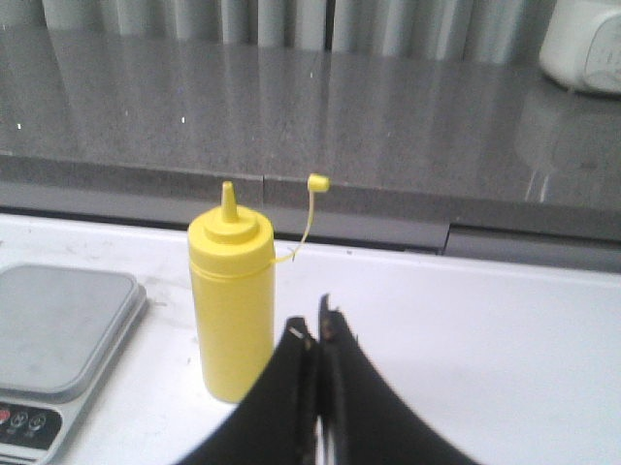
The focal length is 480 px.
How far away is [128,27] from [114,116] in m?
0.540

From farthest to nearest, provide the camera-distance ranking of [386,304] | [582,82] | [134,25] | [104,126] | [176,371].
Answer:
[134,25], [582,82], [104,126], [386,304], [176,371]

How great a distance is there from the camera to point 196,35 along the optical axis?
1.104 meters

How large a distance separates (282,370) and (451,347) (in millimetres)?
422

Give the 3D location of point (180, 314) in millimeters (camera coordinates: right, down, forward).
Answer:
(-130, 95, 492)

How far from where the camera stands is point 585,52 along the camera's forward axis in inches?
32.01

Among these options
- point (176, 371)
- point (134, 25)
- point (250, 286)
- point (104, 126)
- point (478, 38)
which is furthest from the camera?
point (134, 25)

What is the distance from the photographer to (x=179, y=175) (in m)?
0.558

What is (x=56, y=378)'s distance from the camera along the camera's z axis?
377 mm

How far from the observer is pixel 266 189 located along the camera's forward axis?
555 mm

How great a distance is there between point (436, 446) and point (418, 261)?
1.732 ft

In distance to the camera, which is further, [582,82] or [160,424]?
[582,82]

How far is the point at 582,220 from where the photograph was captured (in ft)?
1.734

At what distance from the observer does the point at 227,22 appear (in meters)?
1.073

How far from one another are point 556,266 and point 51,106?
72.1 centimetres

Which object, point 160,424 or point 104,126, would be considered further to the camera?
point 104,126

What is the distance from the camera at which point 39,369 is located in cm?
38.2

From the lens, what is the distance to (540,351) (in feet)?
1.552

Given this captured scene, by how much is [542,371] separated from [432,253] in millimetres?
189

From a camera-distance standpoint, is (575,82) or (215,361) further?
(575,82)

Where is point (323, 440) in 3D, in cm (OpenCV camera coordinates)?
(0.3, 4.2, 9.3)

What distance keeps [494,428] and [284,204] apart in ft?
1.022

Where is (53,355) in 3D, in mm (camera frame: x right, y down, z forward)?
(-207, 109, 394)
